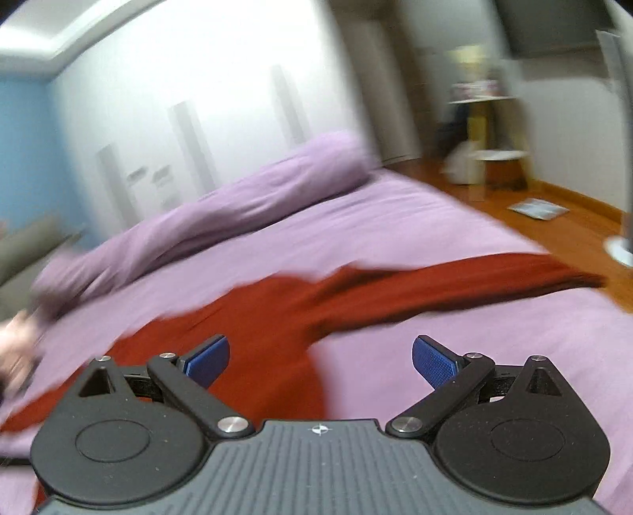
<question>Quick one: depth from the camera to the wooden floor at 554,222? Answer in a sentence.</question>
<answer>The distance between the lens and the wooden floor at 554,222 is 1156 millimeters.</answer>
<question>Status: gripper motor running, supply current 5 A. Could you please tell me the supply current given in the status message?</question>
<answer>The supply current is 5 A.</answer>
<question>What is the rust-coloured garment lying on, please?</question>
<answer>The garment is lying on a bed covered with lilac bedding.</answer>
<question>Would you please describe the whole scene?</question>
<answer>A black and grey gripper is held over a bed with lilac bedding, where a rust-coloured long-sleeved garment is spread out. Behind the bed are white wardrobe-like panels and a blue wall. On the right, a small stand and a flat item sit on a wooden floor, and the view is somewhat blurry.</answer>
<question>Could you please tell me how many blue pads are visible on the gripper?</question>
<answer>There are two blue pads visible on the gripper.</answer>
